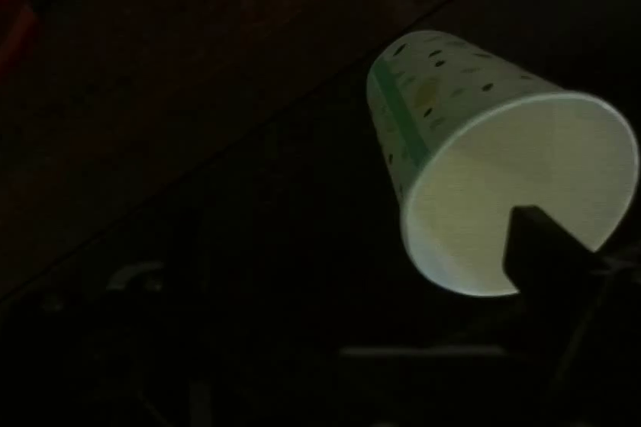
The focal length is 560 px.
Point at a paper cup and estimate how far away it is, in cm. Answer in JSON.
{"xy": [501, 142], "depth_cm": 25.7}
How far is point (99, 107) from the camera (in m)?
0.295
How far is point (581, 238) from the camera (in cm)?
21.9
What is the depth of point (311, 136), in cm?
31.1
